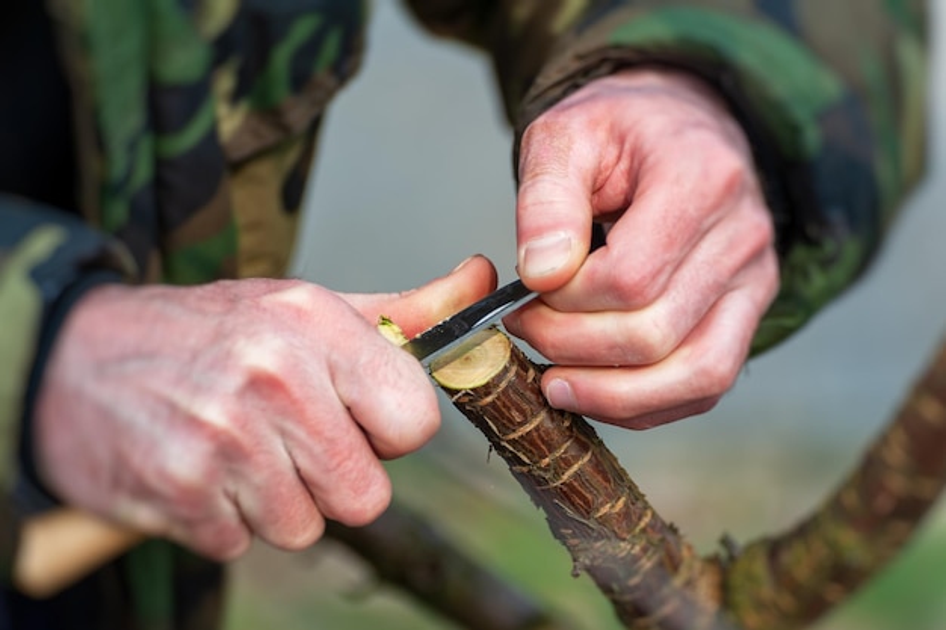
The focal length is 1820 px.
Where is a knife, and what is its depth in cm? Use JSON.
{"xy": [467, 327], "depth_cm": 56.6}
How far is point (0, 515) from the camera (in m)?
0.56
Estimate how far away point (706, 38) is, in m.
0.73
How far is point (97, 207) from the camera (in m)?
0.71
